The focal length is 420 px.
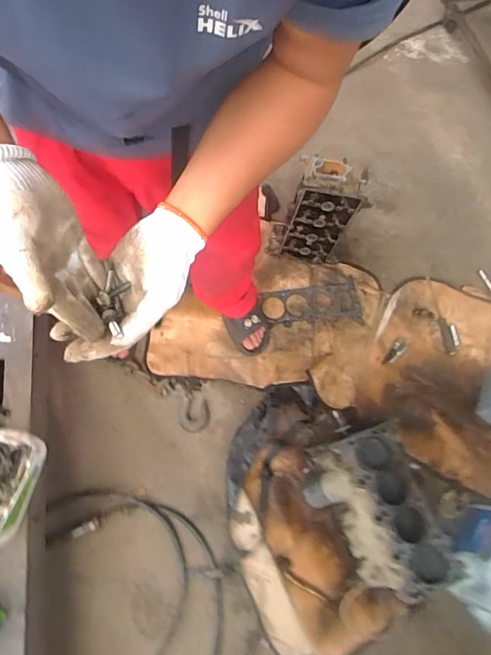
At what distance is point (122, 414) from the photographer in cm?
118.7

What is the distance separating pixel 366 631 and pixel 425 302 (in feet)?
2.87

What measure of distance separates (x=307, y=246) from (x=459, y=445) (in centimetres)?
68.7

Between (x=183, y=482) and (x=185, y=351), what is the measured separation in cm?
34.5

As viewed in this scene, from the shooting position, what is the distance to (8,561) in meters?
0.85

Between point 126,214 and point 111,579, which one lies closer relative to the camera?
point 126,214

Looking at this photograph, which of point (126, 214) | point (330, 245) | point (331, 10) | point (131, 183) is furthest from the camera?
point (330, 245)

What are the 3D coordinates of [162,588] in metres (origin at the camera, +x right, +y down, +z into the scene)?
(-0.208, 0.617, 1.077)

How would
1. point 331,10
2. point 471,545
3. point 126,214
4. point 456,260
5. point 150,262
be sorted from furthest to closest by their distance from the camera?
point 456,260 > point 471,545 > point 126,214 > point 150,262 > point 331,10

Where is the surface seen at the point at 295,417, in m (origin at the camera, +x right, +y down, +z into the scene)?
(0.131, 0.238, 1.209)

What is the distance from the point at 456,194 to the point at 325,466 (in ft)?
3.54

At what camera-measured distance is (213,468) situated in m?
1.18

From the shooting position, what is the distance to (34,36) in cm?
23.4

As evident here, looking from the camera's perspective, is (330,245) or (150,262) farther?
(330,245)

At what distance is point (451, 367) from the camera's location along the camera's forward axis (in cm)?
133.7

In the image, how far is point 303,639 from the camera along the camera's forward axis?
106.1 cm

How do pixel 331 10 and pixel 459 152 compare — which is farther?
pixel 459 152

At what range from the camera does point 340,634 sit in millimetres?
1055

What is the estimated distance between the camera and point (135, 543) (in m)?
1.09

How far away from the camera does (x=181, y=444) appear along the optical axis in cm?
116.7

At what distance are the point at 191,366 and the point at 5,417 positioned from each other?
0.49 m

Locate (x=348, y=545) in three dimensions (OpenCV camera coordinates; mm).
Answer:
(247, 526, 1132)

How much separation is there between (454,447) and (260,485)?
53.6 centimetres
